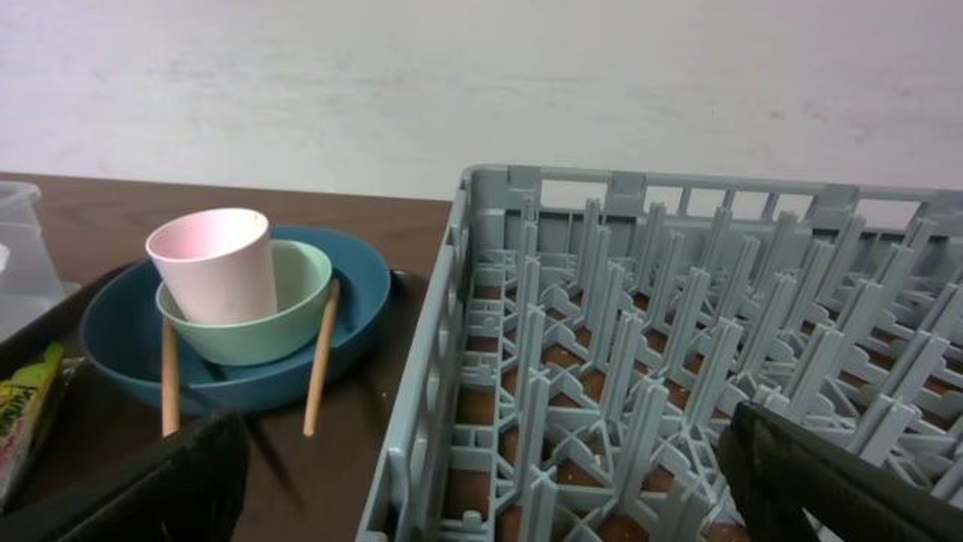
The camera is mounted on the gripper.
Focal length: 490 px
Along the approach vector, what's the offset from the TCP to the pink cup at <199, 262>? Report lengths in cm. 19.8 centimeters in the pointing direction.
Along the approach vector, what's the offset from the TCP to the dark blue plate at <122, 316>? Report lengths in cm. 22.3 centimeters in the pointing direction.
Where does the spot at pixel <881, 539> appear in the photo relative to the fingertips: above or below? In the photo, the spot at pixel <881, 539> is below the fingertips.
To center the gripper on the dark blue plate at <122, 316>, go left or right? Left!
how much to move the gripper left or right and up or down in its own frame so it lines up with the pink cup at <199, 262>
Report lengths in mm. Move 171 millimeters left and 48 millimeters down.
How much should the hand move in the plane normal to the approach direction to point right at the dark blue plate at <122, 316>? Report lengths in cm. Move 25.2 centimeters left and 10.1 centimeters down.
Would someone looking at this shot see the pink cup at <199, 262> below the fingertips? No.
